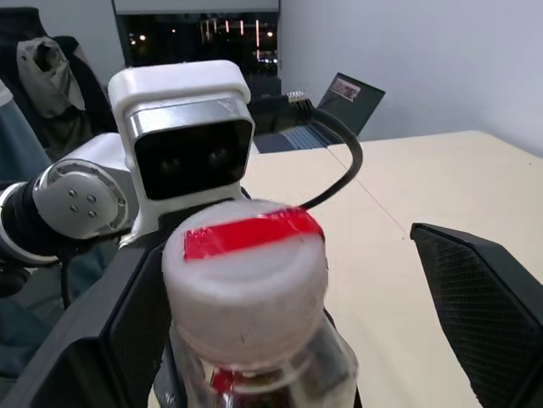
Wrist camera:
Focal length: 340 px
So how far away from us is the spot at pixel (x=272, y=286) in this picture? Answer in centimetres. No need to be exact. 7
Along the viewing direction, how far away is the spot at pixel (x=232, y=194)? Answer in centimetres. No need to be exact. 15
Tell me the distance from the camera to the spot at pixel (x=156, y=132). Answer in centimetres. No need to be exact. 10
How far is the spot at pixel (x=232, y=194) from the spot at pixel (x=156, y=132)? Answer in centimetres. No need to be exact. 5
how far apart the spot at pixel (x=272, y=286) and the spot at pixel (x=335, y=99)
Answer in centimetres. No need to be exact. 120
Quick one: the spot at pixel (x=284, y=109) or the spot at pixel (x=335, y=99), which is farther out from the camera? spot at pixel (x=335, y=99)
Depth estimate for the spot at pixel (x=490, y=259), please. Answer in centimetres. No need to be exact. 7
How far away does the spot at pixel (x=293, y=272) sit from the point where this was shot? Answer in centimetres. No need to be exact. 7
